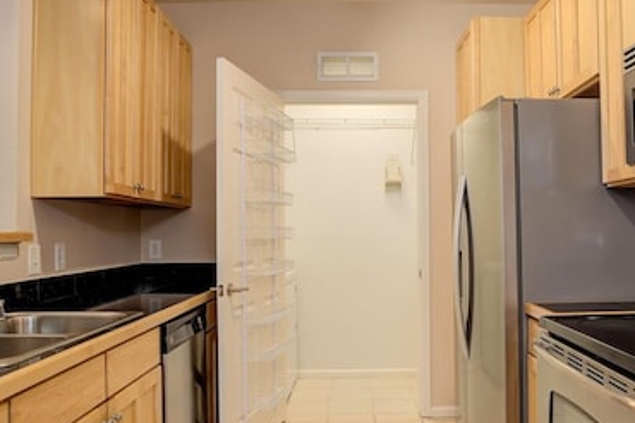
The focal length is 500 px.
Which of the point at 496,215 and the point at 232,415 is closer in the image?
the point at 496,215

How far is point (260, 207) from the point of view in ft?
9.24

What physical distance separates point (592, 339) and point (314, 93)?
7.84ft

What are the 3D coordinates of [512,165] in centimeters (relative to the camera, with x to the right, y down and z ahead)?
(76, -17, 186)

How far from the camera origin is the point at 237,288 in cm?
251

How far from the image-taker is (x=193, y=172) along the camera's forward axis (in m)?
3.29

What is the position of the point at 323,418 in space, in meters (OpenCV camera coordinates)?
(0.05, 1.33, 3.17)

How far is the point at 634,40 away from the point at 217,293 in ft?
6.73

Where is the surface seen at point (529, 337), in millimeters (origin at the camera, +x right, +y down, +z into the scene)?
(818, 487, 1819)

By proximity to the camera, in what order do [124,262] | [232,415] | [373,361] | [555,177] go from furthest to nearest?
[373,361]
[124,262]
[232,415]
[555,177]

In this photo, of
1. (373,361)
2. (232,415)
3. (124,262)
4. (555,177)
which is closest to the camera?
(555,177)

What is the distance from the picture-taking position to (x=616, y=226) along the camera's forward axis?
1856 mm

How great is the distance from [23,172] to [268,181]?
121cm

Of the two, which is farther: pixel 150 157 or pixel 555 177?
pixel 150 157

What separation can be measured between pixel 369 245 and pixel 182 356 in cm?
218

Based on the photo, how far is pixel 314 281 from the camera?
4154 mm

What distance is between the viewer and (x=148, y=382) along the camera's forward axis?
1885 mm

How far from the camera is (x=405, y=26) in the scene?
322 centimetres

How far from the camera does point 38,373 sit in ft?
4.02

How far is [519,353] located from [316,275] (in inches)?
96.0

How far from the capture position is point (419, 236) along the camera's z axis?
10.3 ft

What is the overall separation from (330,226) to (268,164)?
4.39 feet
